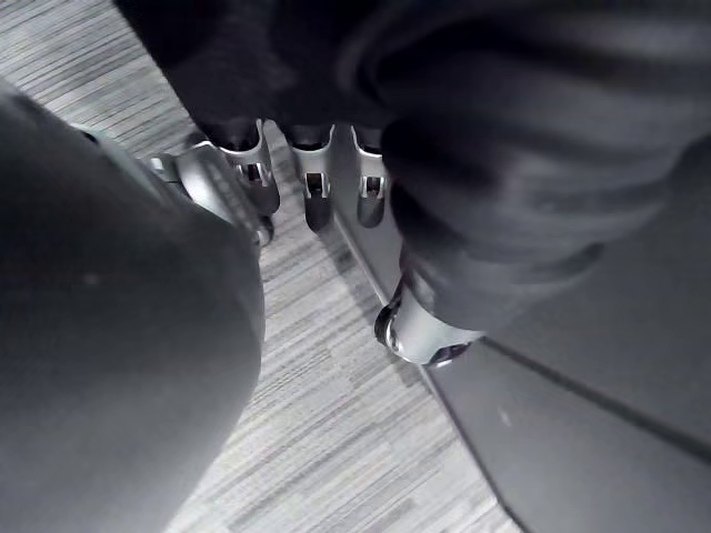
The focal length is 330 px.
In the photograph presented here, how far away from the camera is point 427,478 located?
0.780 metres

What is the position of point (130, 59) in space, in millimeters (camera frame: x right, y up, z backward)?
(-375, 358, -535)

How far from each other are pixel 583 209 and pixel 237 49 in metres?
0.076

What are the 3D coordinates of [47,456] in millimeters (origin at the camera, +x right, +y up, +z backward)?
(-70, -39, -74)

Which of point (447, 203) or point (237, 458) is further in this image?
point (237, 458)

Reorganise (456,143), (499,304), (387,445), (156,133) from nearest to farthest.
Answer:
(456,143), (499,304), (156,133), (387,445)

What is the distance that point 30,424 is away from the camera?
71 millimetres

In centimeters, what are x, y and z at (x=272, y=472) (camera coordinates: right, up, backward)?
(-18.9, -39.4, -69.9)

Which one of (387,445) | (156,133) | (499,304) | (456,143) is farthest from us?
(387,445)

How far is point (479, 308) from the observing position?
3.92 inches

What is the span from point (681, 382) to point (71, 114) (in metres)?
0.766

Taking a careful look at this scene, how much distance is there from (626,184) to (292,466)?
31.10 inches

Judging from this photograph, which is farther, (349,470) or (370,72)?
(349,470)

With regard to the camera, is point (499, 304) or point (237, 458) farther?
point (237, 458)

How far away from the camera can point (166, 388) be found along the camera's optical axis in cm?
11.0

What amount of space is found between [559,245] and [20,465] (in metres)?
0.120

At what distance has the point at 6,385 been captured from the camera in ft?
0.219

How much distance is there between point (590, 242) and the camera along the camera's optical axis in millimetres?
73

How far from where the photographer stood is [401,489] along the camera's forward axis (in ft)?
2.520

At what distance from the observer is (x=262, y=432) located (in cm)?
68.8

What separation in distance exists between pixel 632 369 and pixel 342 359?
619mm

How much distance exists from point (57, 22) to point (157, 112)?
0.659ft

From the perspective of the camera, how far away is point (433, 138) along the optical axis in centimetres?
6.4
